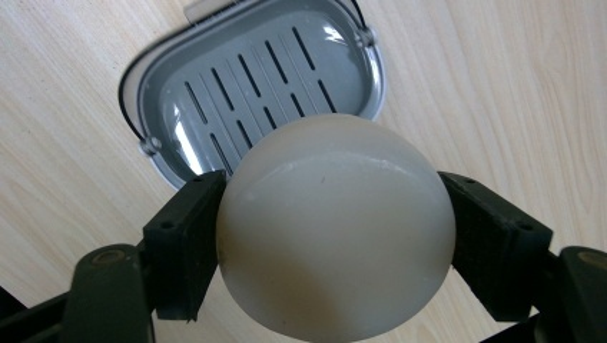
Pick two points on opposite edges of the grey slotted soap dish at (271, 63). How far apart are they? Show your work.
Real span ~ 14.5 cm
Opposite edges: (128, 122), (368, 28)
Span in the image = sqrt((368 - 128)**2 + (122 - 28)**2) = 258 px
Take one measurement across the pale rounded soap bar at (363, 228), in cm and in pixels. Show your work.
Real span ~ 6.2 cm
Opposite edges: (218, 228), (454, 228)
Span in the image = 454 - 218 = 236 px
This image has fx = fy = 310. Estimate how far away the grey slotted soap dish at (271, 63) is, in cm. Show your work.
Depth = focal length * real span / span in the image = 310 * 14.5 / 258 = 17.4 cm
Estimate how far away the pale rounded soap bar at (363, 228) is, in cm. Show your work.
Depth = focal length * real span / span in the image = 310 * 6.2 / 236 = 8.1 cm
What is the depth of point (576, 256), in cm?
6.2
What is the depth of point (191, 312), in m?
0.070
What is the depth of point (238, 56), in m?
0.177
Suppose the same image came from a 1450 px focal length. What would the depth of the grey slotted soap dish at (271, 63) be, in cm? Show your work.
Depth = focal length * real span / span in the image = 1450 * 14.5 / 258 = 81.5 cm
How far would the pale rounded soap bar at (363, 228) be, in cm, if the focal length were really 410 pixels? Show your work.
Depth = focal length * real span / span in the image = 410 * 6.2 / 236 = 10.8 cm
